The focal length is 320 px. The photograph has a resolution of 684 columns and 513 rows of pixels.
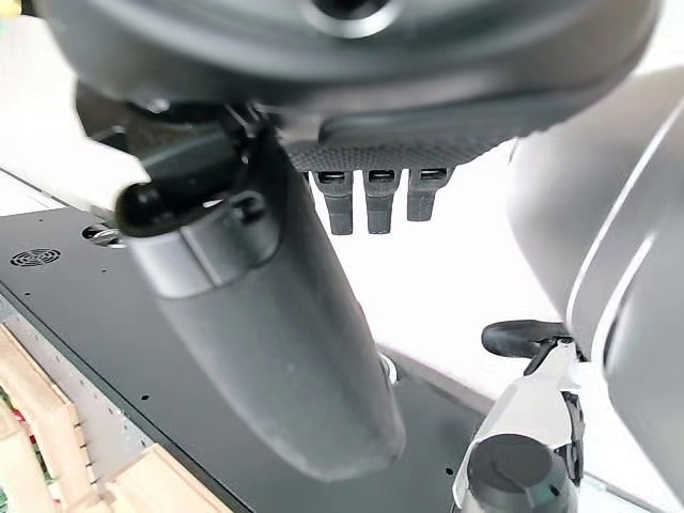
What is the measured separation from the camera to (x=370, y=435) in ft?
0.230

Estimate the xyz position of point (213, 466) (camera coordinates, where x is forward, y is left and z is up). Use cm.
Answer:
(43.3, 16.8, -27.0)

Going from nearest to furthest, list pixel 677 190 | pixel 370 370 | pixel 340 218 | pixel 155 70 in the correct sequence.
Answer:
pixel 155 70 → pixel 370 370 → pixel 677 190 → pixel 340 218

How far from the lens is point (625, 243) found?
0.113 m

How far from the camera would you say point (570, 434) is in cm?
30.7

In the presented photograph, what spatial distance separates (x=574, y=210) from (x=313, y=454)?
0.504 ft

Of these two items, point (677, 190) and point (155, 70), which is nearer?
point (155, 70)

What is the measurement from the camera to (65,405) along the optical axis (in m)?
0.608

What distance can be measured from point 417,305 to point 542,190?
44.8cm

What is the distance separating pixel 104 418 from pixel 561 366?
69.7 centimetres

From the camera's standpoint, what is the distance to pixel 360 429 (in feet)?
0.222

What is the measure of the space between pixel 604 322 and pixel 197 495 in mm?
469

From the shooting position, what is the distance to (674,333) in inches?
3.27

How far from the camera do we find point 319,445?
65mm

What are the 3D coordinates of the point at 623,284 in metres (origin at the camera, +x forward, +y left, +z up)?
(0.105, -0.093, -0.007)

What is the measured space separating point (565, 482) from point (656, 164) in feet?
0.890

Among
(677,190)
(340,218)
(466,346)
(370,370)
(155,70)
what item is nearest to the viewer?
(155,70)

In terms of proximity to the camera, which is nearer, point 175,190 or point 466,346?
point 175,190

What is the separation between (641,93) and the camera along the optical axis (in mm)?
174

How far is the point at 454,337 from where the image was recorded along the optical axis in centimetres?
58.8

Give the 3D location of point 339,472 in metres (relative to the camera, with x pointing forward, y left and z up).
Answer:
(0.073, 0.000, -0.047)

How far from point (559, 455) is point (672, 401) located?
27.0 centimetres

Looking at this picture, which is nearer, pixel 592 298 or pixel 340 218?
pixel 592 298
